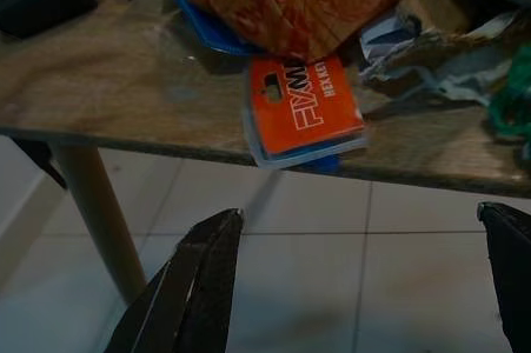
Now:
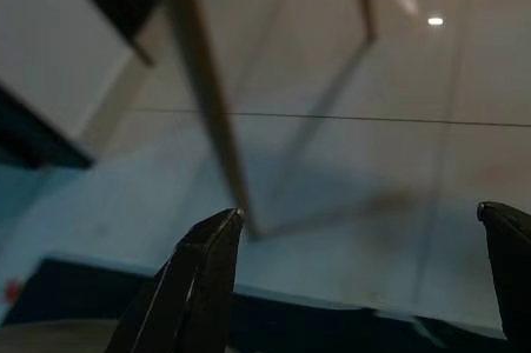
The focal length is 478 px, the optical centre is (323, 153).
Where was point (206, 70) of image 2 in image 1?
[102, 212]
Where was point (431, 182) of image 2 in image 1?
[355, 296]
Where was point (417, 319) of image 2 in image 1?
out of view
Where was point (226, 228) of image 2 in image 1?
on the gripper
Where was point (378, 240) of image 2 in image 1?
out of view
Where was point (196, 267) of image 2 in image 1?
on the gripper
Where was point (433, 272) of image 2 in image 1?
out of view
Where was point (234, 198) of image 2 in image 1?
hidden
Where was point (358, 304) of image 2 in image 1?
out of view
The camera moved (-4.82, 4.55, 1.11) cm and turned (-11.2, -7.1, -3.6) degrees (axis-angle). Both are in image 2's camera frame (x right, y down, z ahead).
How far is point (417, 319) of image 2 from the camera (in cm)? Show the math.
Same point in image 1: out of view, so can't triangulate
Depth ≈ 82.4 cm
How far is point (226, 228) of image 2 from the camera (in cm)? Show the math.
Same point in image 1: it moves with the camera, so can't triangulate
Depth ≈ 10.2 cm
